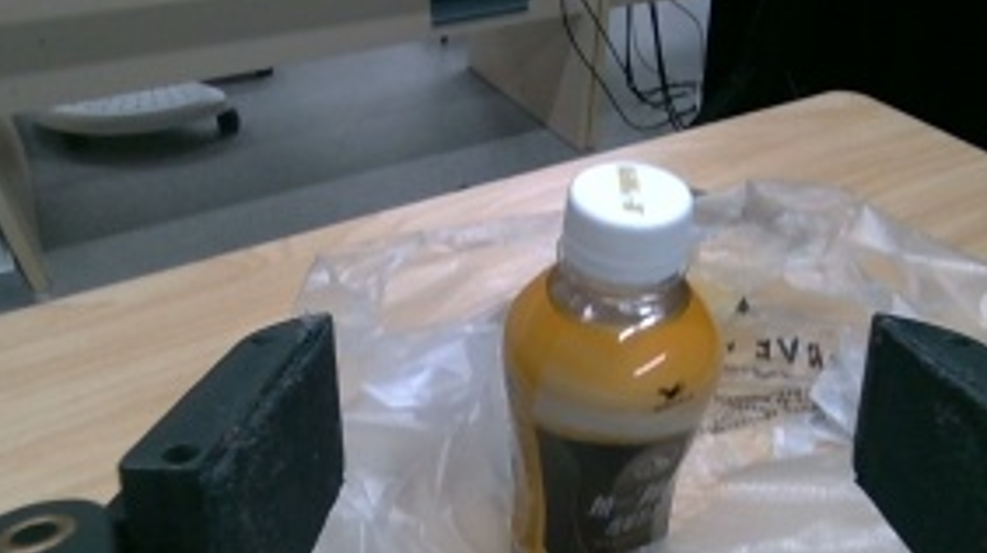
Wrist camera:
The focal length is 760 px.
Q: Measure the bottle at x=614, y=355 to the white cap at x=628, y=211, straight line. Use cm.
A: 3.5 cm
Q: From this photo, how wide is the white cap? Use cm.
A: 2.9 cm
